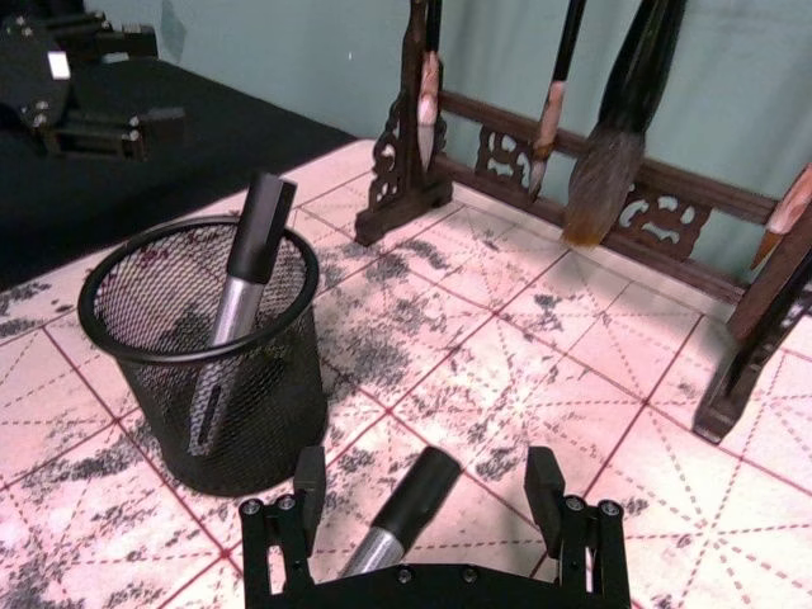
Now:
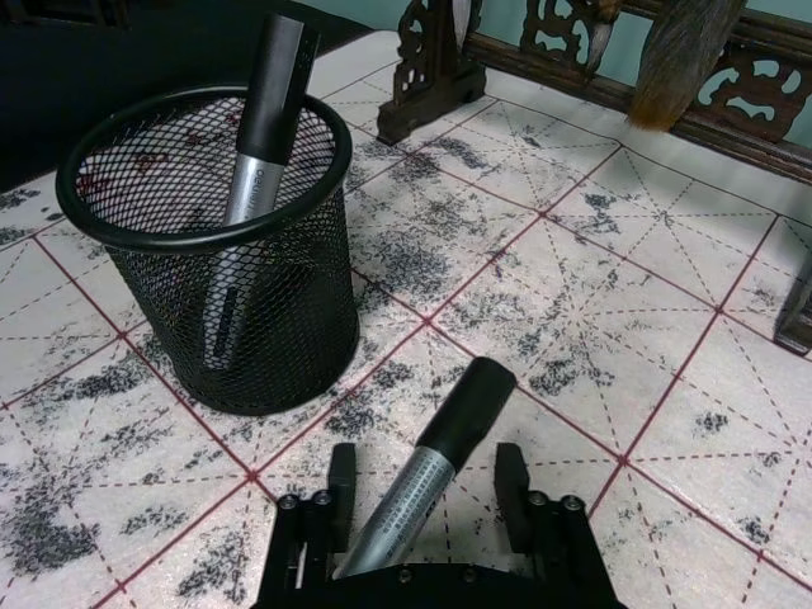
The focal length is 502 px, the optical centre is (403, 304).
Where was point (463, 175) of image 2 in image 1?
[429, 275]
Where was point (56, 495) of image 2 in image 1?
[47, 571]
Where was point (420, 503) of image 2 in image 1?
hidden
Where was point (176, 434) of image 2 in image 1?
[160, 514]
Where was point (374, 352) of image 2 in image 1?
[341, 439]
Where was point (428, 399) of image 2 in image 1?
[385, 483]
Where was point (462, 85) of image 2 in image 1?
[431, 194]
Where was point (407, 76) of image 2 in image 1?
[381, 189]
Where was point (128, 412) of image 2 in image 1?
[117, 493]
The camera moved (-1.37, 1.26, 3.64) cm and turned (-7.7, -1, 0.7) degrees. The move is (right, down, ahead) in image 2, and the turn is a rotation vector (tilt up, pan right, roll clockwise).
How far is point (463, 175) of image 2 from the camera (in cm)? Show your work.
Match in image 1: (429, 275)
Lens distortion: small
With the camera's turn undone = (429, 275) rotated by (7.7, 1, -0.7) degrees = (438, 206)
Disparity in y = 206 − 175 = 31 px
Pixels from centre = 206 − 304 = -98 px
Depth = (focal length × move down − pixels from centre × move ahead) ÷ disparity = (502 × 1.26 − (-98) × 3.64) ÷ 31 = (632.52 − (-356.72)) ÷ 31 = 989.24 ÷ 31 = 31.9 cm
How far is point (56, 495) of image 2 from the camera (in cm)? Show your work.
Match in image 1: (47, 571)
Lens distortion: small
With the camera's turn undone = (47, 571) rotated by (7.7, 1, -0.7) degrees = (83, 491)
Disparity in x = 83 − 56 = 27 px
Pixels from centre = 83 − 403 = -320 px
Depth = (focal length × move right − pixels from centre × move ahead) ÷ disparity = (502 × (-1.37) − (-320) × 3.64) ÷ 27 = (-687.74 − (-1164.8)) ÷ 27 = 477.06 ÷ 27 = 17.7 cm
